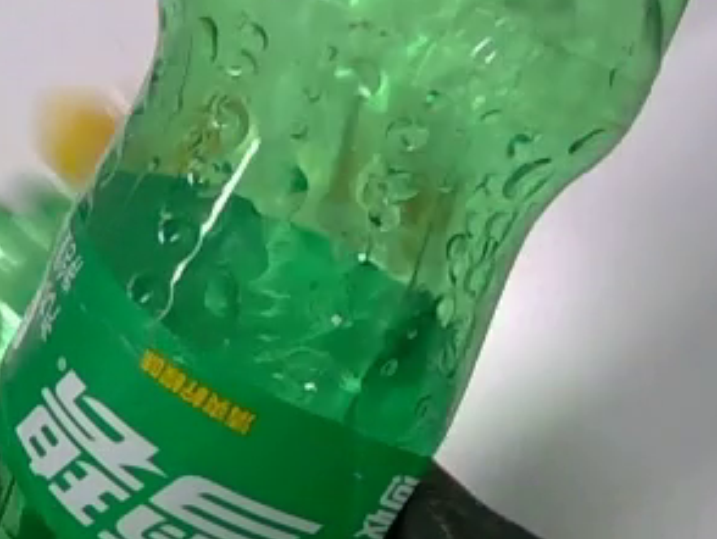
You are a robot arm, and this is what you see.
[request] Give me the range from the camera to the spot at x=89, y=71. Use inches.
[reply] 16.7 in
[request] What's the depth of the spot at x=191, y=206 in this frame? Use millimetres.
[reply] 108 mm
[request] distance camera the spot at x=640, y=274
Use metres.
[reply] 0.370 m
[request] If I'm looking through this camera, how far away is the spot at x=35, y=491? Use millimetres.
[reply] 113 mm
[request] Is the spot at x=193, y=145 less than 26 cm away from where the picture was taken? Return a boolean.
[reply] True
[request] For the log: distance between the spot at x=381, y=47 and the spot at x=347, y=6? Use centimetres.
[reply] 0.6 cm
